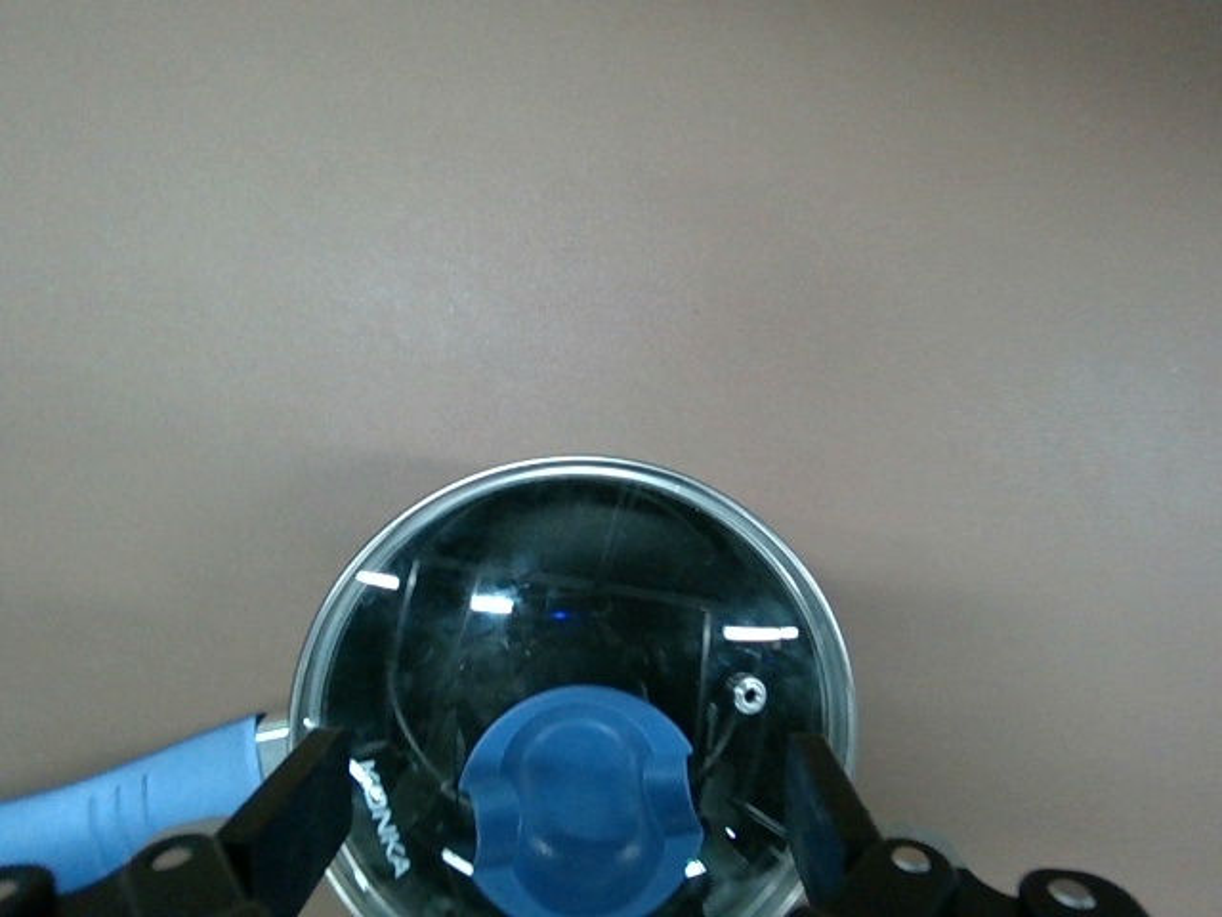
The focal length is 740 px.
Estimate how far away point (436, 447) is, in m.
0.30
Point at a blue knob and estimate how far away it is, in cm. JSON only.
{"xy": [581, 801], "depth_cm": 17.7}
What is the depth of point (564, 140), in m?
0.29
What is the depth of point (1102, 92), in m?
0.31
